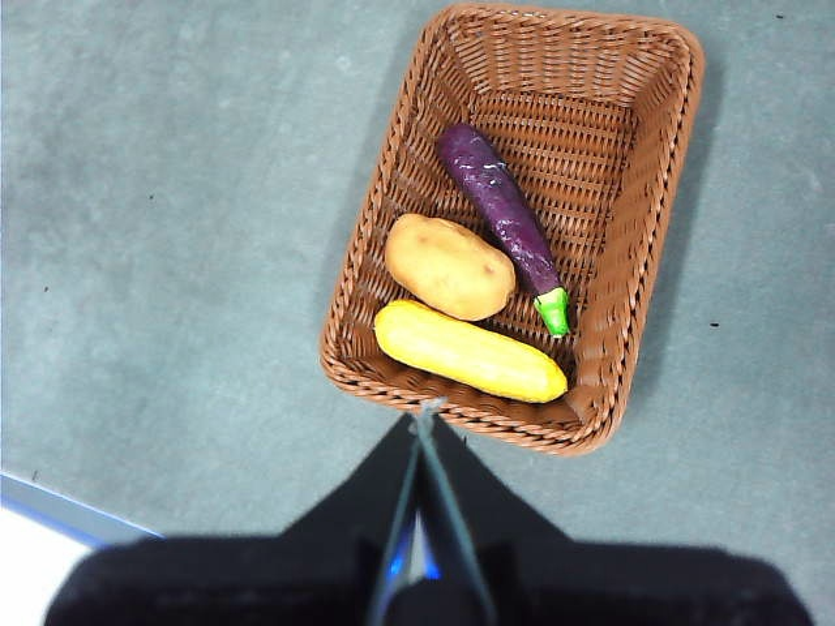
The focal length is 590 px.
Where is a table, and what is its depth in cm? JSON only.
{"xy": [171, 196], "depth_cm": 50.6}
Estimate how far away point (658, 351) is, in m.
0.40
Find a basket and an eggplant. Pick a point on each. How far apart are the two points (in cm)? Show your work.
Basket: at (570, 157), depth ≈ 43.8 cm
Eggplant: at (499, 210), depth ≈ 39.1 cm
Offset across the image ≈ 7.6 cm
Depth offset = 43.8 − 39.1 = 4.7 cm
Total distance = √(offset across the image² + depth offset²) = √(7.6² + 4.7²) = 8.9 cm
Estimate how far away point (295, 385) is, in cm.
44.6
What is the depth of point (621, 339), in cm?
34.4
